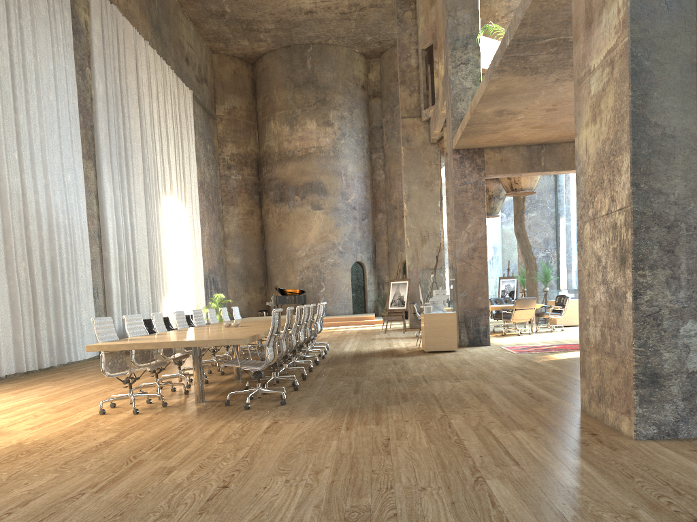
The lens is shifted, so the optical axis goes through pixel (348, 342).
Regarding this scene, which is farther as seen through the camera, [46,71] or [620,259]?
[46,71]

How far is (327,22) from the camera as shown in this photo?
22734mm

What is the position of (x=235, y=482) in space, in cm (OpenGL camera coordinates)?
(-70, -87, -370)

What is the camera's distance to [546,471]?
3604 millimetres

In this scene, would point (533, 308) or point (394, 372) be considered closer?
point (394, 372)

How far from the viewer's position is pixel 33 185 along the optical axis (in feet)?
36.4

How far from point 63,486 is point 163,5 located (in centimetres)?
1980

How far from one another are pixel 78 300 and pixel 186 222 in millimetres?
8082

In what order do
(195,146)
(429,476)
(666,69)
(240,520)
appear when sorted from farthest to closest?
(195,146), (666,69), (429,476), (240,520)

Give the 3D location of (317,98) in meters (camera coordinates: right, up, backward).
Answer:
(-1.28, 10.09, -24.76)

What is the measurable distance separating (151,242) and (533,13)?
1291 cm

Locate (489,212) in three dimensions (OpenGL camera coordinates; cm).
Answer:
(483, 446, -2057)

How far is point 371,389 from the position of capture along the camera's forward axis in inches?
280

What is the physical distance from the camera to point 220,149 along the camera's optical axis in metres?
25.3

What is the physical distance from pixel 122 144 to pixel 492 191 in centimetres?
1175

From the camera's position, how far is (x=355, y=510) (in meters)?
3.11

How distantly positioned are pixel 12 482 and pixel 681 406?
4558 millimetres

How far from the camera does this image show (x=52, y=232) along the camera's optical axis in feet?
37.8

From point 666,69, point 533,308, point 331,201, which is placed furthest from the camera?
point 331,201

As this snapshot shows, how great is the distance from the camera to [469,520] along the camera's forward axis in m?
2.90

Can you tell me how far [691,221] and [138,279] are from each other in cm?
1410

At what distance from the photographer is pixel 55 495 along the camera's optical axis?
361 centimetres

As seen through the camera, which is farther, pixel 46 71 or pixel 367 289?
pixel 367 289
